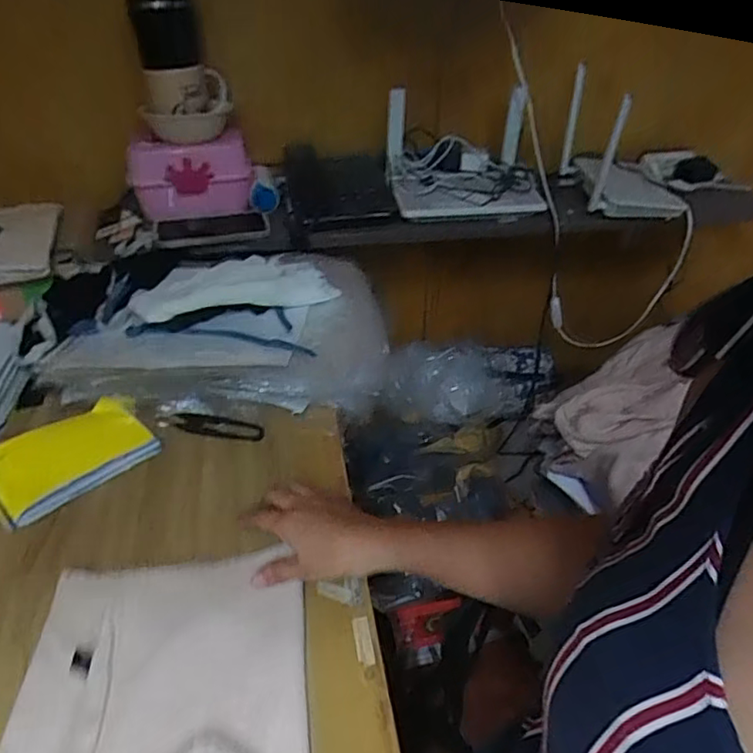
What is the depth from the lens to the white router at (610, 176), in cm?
93.4
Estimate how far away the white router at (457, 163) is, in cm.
90.8
